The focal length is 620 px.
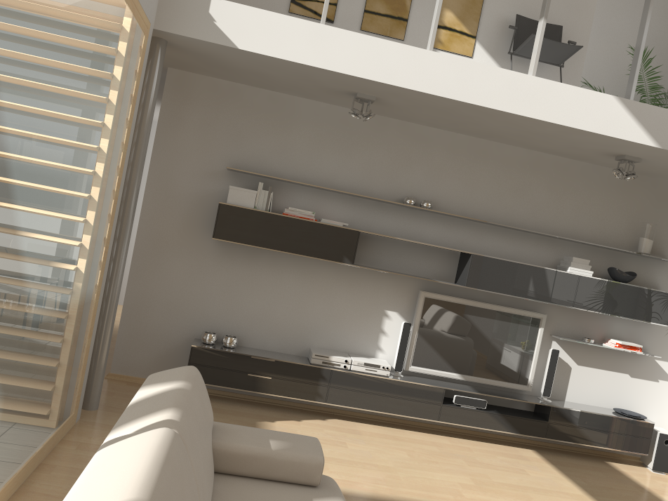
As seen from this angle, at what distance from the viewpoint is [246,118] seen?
5392mm

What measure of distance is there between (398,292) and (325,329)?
0.75 meters

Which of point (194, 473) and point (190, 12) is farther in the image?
point (190, 12)

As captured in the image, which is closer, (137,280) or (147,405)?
(147,405)

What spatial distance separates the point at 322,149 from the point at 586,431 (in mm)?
3474

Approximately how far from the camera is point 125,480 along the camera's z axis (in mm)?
1596

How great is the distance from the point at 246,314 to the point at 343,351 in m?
0.93

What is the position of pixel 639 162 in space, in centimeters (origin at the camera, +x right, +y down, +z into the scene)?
(256, -74, 521)

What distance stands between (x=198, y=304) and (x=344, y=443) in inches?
67.9

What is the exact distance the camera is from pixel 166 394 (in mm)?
2394

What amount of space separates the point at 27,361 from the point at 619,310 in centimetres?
482

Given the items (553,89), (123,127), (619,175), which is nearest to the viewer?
(123,127)

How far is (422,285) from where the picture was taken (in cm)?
566

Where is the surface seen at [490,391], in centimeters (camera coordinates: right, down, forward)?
(142, 128, 562)

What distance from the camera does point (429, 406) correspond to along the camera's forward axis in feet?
17.7

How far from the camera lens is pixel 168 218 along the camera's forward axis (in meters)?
5.35

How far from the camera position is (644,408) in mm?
5999

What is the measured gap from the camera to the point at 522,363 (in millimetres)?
5722

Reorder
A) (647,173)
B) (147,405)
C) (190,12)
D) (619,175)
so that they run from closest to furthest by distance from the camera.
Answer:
(147,405) < (190,12) < (619,175) < (647,173)

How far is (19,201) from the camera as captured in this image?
2446 mm

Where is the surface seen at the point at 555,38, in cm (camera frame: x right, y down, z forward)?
(198, -190, 558)

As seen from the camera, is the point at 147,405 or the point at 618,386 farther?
the point at 618,386

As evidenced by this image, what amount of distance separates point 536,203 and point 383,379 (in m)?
2.16
